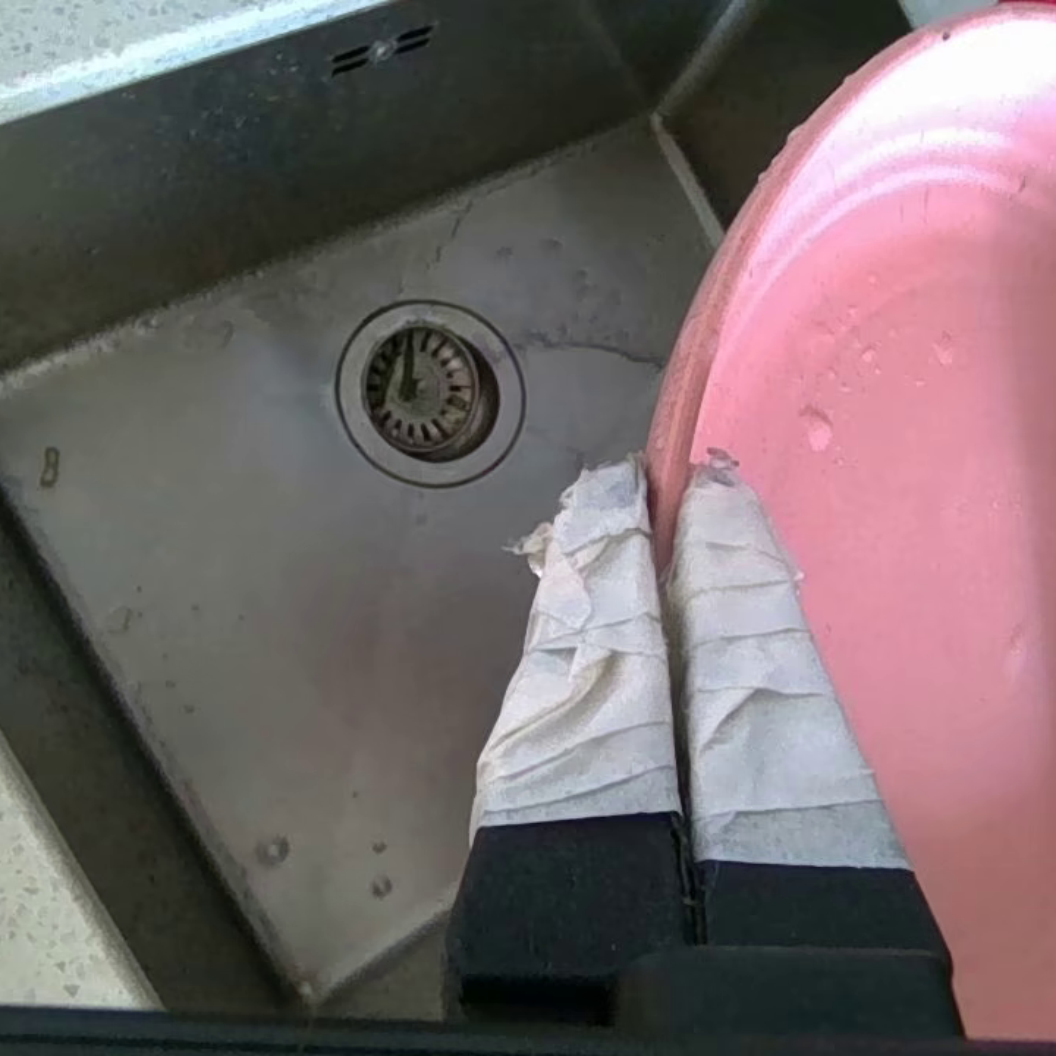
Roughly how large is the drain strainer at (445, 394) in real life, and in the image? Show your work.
Real size ~ 11.6 cm
Edges: (336, 394), (521, 394)
Size in pixels = 521 - 336 = 185 px
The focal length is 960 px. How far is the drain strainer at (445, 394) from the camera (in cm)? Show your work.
Depth = focal length * real size / size in pixels = 960 * 11.6 / 185 = 60.2 cm
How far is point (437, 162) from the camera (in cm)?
56.8
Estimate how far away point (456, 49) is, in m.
0.469
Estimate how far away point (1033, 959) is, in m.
0.186
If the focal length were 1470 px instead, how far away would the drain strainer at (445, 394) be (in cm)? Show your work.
Depth = focal length * real size / size in pixels = 1470 * 11.6 / 185 = 92.2 cm
